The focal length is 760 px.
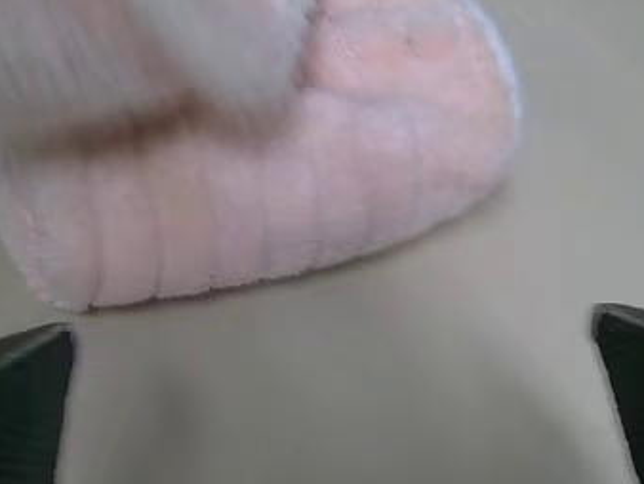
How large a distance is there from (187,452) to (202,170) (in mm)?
53

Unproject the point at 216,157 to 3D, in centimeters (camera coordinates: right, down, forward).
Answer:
(-2.0, -1.6, 14.6)

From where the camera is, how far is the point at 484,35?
0.633 ft

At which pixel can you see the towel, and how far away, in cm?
[292, 151], 15.5 cm

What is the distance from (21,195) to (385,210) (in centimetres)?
7.8

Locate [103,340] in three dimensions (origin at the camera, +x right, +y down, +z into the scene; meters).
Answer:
(-0.043, 0.019, 0.145)

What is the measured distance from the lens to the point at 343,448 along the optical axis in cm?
14.6

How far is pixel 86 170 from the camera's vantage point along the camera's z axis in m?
0.14

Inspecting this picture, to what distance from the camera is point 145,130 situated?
139mm

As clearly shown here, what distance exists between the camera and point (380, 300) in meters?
0.17

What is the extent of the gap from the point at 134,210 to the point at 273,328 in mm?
40

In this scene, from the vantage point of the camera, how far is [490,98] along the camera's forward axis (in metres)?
0.19

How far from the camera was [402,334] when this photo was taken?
169 millimetres

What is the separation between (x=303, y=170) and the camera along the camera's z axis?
0.16 meters

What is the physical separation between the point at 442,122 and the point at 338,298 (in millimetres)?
47
